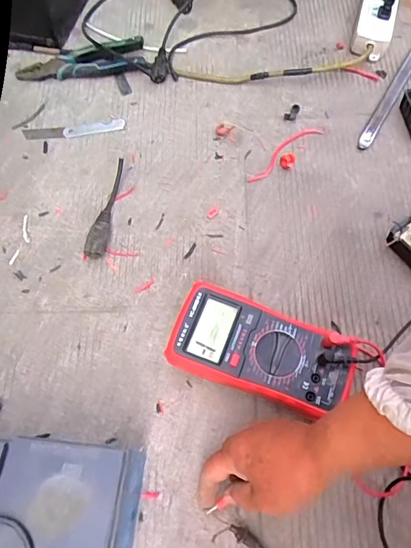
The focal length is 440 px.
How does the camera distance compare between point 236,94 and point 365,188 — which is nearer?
point 365,188

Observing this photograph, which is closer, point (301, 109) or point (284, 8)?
point (301, 109)

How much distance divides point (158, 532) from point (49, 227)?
376mm

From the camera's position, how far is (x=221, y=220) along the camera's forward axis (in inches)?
21.88

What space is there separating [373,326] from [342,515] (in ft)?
0.650

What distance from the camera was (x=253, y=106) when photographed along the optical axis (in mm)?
631

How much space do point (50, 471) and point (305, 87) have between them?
582mm

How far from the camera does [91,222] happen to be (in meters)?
0.565

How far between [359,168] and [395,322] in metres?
0.213

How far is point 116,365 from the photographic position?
19.19 inches

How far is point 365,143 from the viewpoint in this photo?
0.586 metres

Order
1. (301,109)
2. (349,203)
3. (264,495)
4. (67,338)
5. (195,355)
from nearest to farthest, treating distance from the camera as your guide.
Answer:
(264,495)
(195,355)
(67,338)
(349,203)
(301,109)

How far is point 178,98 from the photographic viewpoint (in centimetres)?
64.2

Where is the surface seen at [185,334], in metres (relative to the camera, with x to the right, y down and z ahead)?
(-0.020, 0.061, 0.439)

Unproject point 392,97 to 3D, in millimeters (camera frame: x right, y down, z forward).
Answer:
(261, -248, 609)

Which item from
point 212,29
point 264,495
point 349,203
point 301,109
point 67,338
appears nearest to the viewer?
point 264,495

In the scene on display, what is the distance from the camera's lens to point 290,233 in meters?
0.545

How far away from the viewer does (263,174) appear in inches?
22.92

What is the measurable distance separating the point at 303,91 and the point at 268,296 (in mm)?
324

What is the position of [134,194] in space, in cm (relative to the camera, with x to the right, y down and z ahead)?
(-9.5, -10.7, 58.1)

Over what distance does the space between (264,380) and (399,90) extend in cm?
46.1

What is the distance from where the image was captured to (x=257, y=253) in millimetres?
536
